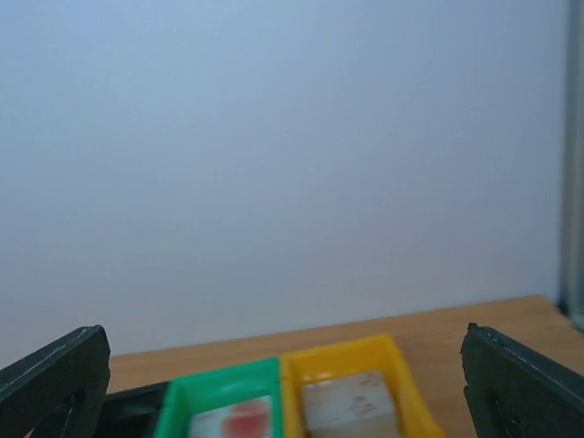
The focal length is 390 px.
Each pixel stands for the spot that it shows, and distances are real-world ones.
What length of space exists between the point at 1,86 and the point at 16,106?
0.086ft

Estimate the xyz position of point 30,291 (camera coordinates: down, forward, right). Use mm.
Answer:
(110, 569, -396)

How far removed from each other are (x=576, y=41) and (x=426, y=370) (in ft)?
1.271

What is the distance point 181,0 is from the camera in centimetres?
41.1

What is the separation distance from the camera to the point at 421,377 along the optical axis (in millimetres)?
445

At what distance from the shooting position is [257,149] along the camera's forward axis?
47.2cm

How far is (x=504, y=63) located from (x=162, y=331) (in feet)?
1.888

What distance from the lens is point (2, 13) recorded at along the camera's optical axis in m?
0.422

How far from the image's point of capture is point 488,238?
50.4 centimetres

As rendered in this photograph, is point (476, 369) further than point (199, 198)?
No

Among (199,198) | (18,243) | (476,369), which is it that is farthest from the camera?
(18,243)

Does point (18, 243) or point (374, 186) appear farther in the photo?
point (18, 243)

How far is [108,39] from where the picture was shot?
42.8 cm

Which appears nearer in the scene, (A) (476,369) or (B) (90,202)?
(A) (476,369)

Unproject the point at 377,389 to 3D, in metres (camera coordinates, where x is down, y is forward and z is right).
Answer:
(0.170, 0.388, 0.085)

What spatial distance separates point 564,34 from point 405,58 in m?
0.163

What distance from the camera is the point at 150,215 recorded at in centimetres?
51.2

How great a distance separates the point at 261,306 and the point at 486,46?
0.430 metres

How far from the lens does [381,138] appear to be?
460 mm

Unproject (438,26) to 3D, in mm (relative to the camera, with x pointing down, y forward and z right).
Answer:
(-206, 410, 157)

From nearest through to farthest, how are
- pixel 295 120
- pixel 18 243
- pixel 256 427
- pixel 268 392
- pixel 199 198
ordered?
pixel 256 427 → pixel 268 392 → pixel 295 120 → pixel 199 198 → pixel 18 243

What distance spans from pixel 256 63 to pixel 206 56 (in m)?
0.058

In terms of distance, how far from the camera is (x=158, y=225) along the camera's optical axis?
517 mm
